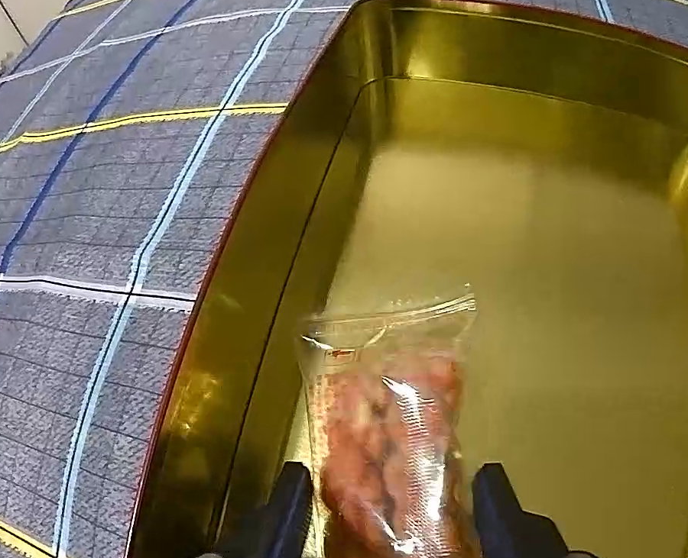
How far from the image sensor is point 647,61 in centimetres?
15.8

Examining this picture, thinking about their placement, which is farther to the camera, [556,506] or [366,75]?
[366,75]

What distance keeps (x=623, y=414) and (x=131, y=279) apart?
0.191m

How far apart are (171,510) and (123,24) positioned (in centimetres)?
40.0

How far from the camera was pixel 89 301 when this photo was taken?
0.183 m

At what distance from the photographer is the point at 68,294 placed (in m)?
0.187

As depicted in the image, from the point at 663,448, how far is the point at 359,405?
0.325ft

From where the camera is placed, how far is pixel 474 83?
0.676 ft

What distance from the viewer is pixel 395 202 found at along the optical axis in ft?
0.588

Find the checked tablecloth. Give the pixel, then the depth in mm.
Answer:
[36, 263], 202 mm

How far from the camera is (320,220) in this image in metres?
0.174

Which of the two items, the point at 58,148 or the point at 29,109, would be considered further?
the point at 29,109

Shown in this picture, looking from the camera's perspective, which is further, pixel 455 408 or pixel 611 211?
pixel 611 211

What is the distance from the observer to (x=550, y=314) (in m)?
0.147

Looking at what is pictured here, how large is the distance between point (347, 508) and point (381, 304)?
72 millimetres

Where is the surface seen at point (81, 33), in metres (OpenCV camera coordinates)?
(-0.253, -0.245, 0.356)

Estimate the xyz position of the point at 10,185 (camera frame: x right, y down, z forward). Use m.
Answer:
(-0.216, -0.070, 0.246)

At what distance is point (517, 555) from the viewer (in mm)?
68
